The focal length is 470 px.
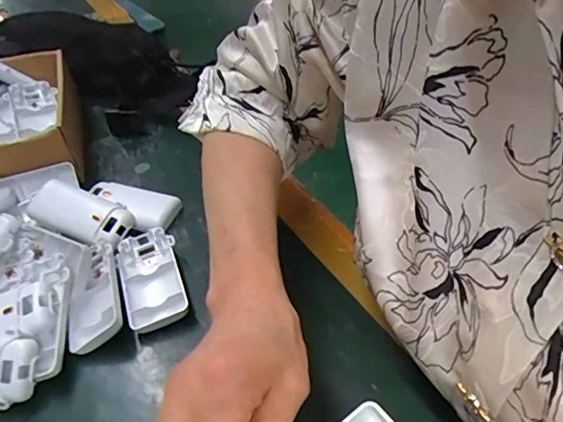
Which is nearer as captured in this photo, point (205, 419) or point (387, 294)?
point (205, 419)

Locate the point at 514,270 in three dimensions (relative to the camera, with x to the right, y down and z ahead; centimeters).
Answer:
(10.7, 2.7, 21.7)

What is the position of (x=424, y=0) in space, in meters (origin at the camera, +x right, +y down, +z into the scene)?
(0.071, -0.104, 0.233)

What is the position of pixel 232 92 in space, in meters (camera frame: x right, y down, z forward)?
(-0.036, -0.087, 0.351)

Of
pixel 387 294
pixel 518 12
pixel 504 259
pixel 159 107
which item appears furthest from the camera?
pixel 159 107

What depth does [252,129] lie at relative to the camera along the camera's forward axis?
0.34 metres

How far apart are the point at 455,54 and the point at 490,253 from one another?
0.09m

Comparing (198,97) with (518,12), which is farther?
(198,97)

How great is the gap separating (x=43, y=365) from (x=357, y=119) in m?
0.27

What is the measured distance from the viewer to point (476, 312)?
0.767 ft

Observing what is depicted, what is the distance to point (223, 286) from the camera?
0.907 feet

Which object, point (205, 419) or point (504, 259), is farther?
point (504, 259)

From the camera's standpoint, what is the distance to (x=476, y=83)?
8.39 inches

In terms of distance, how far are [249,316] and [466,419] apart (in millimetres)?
132

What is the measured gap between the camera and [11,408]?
0.32 m

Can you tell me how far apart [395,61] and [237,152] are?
13.1cm

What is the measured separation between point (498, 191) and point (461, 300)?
2.34 inches

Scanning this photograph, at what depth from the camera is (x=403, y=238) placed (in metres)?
0.27

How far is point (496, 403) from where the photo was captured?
0.23 metres

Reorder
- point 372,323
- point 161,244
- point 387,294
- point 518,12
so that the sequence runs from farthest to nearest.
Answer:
1. point 161,244
2. point 372,323
3. point 387,294
4. point 518,12

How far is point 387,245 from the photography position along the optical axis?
0.27 metres

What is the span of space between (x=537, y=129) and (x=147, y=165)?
40.7cm

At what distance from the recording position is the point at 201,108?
372 mm
